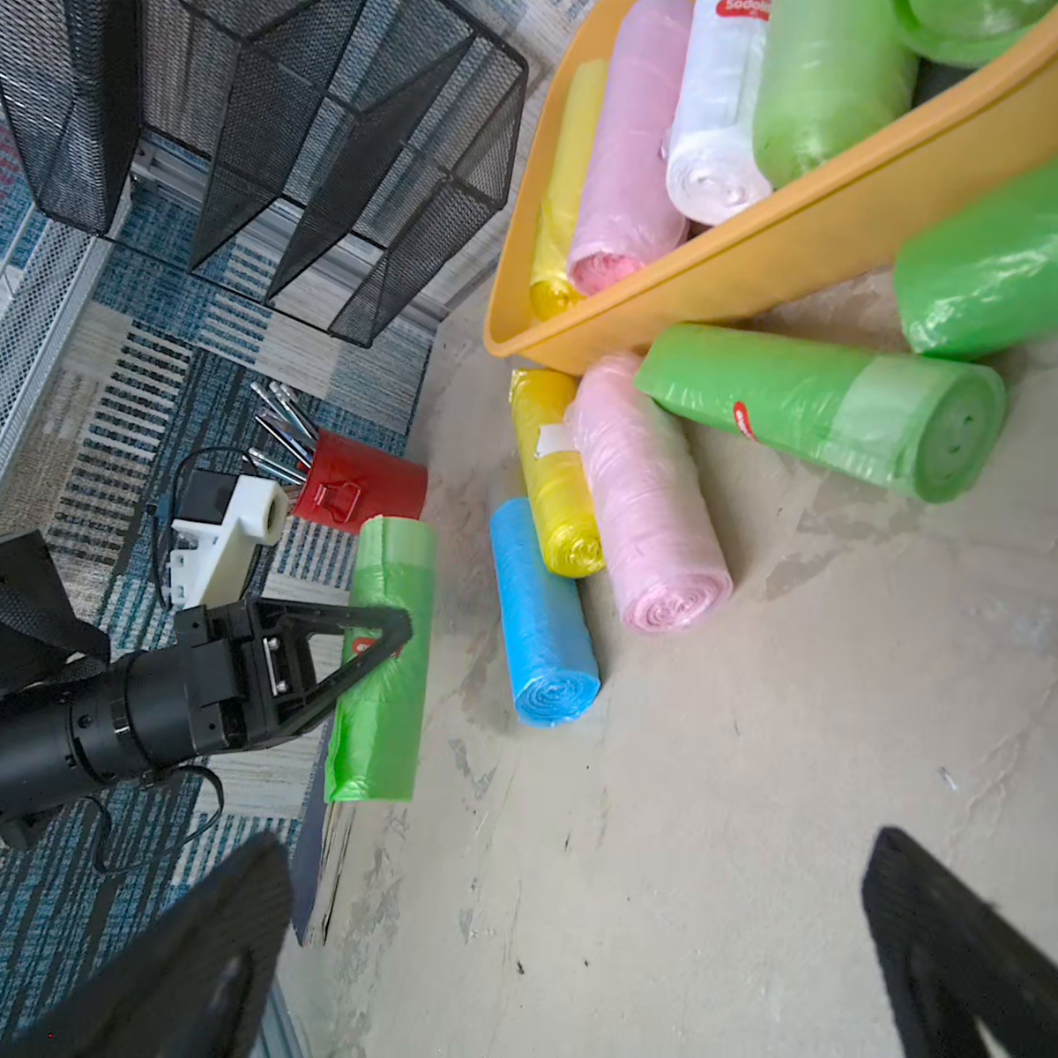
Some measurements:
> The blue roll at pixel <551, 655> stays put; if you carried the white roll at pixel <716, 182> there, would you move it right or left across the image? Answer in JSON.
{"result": "left"}
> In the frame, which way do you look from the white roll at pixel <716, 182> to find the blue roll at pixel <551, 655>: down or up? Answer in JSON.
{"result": "down"}
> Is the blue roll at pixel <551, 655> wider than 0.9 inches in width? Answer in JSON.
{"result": true}
